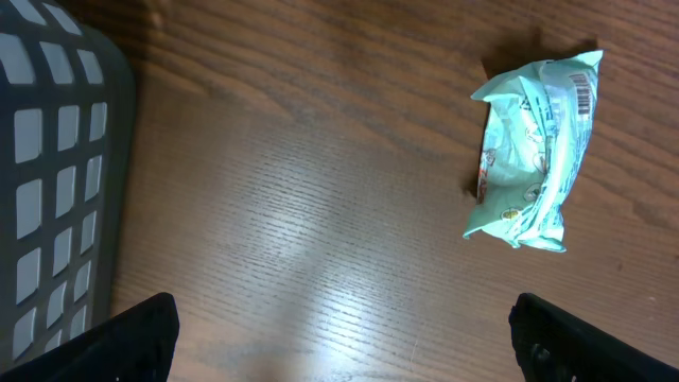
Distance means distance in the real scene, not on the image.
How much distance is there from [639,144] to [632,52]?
0.059 meters

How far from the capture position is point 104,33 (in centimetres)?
22.5

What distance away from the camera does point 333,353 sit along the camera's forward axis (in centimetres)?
28.9

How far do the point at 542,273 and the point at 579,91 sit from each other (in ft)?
0.444

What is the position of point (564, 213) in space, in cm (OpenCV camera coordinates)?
(15.7, 1.6, 24.1)

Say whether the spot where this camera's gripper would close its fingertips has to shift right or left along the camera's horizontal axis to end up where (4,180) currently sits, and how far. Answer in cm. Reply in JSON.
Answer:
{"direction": "left", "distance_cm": 13.3}

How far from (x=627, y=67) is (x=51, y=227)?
1.115 feet

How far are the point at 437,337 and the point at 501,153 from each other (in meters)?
0.158

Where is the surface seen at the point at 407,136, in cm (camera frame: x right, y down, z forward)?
(4.4, -3.7, 23.2)

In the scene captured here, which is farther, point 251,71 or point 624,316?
point 624,316

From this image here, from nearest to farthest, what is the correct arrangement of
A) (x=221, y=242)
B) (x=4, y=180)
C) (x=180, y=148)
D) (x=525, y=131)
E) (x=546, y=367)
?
(x=546, y=367), (x=4, y=180), (x=525, y=131), (x=180, y=148), (x=221, y=242)

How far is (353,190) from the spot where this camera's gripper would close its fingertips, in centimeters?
15.5

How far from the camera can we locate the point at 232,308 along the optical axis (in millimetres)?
283

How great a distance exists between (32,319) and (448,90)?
27.0cm

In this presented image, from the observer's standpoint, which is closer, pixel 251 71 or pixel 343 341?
pixel 251 71

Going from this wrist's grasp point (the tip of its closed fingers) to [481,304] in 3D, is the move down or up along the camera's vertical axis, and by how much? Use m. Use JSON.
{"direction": "down", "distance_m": 0.054}

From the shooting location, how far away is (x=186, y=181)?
0.829 feet

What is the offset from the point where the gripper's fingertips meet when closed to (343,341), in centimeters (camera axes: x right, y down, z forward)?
(0.2, 9.0, 19.0)

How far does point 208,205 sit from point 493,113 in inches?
8.19

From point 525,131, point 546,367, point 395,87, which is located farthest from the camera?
point 395,87

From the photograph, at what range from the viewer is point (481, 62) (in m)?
0.216

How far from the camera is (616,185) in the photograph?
23.3cm

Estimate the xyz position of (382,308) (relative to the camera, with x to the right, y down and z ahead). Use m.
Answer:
(0.032, 0.092, 0.273)

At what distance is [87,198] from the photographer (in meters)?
0.197

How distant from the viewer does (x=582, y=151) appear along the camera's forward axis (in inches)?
7.82

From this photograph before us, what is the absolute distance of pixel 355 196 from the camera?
24.8cm

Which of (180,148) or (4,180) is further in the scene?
(180,148)
